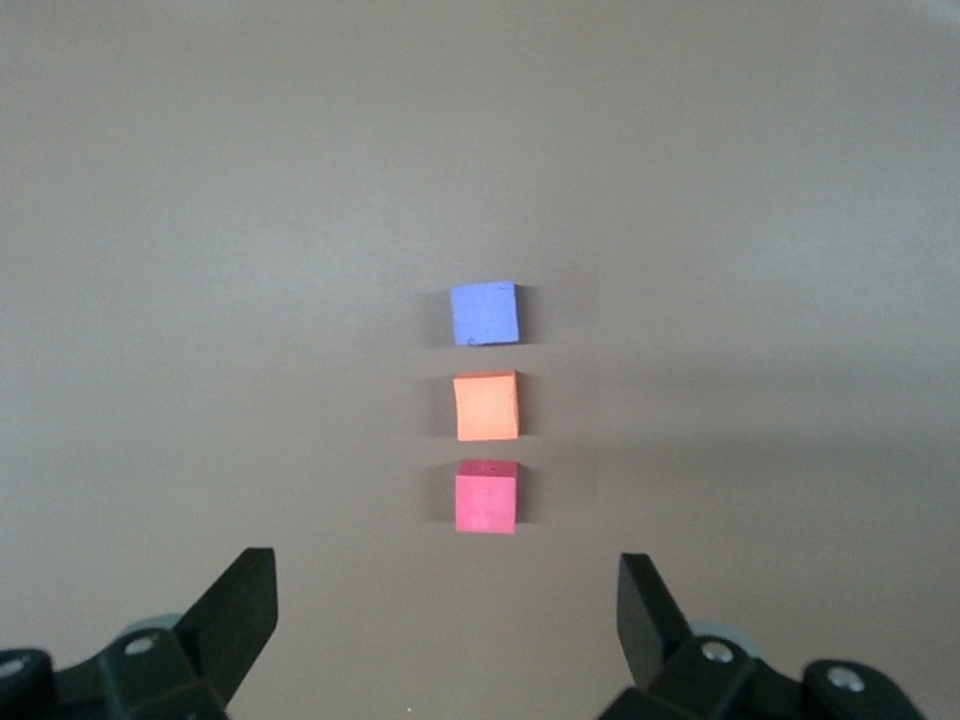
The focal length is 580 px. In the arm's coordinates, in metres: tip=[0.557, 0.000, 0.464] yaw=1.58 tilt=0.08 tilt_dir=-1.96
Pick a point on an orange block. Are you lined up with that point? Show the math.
Orange block: at (488, 413)
Going straight down, the gripper lands at: (507, 406)
Gap right in the picture ~ -0.019 m
Gap up in the picture ~ -0.007 m
Picture right, in the arm's axes = (cos(yaw), sin(yaw)) = (cos(1.58), sin(1.58)) = (-0.009, 1.000)
Picture up, in the arm's axes = (-sin(yaw), cos(yaw)) = (-1.000, -0.009)
Move = gap right * picture right + gap up * picture up = -0.019 * (-0.009, 1.000) + (-0.007) * (-1.000, -0.009) = (0.007, -0.019) m
Target = tip + move = (0.557, 0.000) + (0.007, -0.019) = (0.564, -0.019) m
Distance to move = sqrt(0.007**2 + (-0.019)**2) = 0.02025 m
Lined up (within 0.02 m)? 0.02025 >= 0.02, so no
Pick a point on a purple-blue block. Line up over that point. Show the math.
Purple-blue block: at (485, 308)
Going straight down, the gripper lands at: (507, 406)
Gap right in the picture ~ -0.019 m
Gap up in the picture ~ 0.096 m
Picture right, in the arm's axes = (cos(yaw), sin(yaw)) = (cos(1.58), sin(1.58)) = (-0.009, 1.000)
Picture up, in the arm's axes = (-sin(yaw), cos(yaw)) = (-1.000, -0.009)
Move = gap right * picture right + gap up * picture up = -0.019 * (-0.009, 1.000) + 0.096 * (-1.000, -0.009) = (-0.096, -0.020) m
Target = tip + move = (0.557, 0.000) + (-0.096, -0.020) = (0.461, -0.020) m
Distance to move = sqrt((-0.096)**2 + (-0.020)**2) = 0.098 m
Lined up before the move (within 0.02 m)? 0.098 >= 0.02, so no
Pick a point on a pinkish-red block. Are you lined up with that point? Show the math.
Pinkish-red block: at (485, 480)
Going straight down, the gripper lands at: (507, 406)
Gap right in the picture ~ -0.024 m
Gap up in the picture ~ -0.075 m
Picture right, in the arm's axes = (cos(yaw), sin(yaw)) = (cos(1.58), sin(1.58)) = (-0.009, 1.000)
Picture up, in the arm's axes = (-sin(yaw), cos(yaw)) = (-1.000, -0.009)
Move = gap right * picture right + gap up * picture up = -0.024 * (-0.009, 1.000) + (-0.075) * (-1.000, -0.009) = (0.075, -0.023) m
Target = tip + move = (0.557, 0.000) + (0.075, -0.023) = (0.632, -0.023) m
Distance to move = sqrt(0.075**2 + (-0.023)**2) = 0.078 m
Lined up (within 0.02 m)? 0.078 >= 0.02, so no
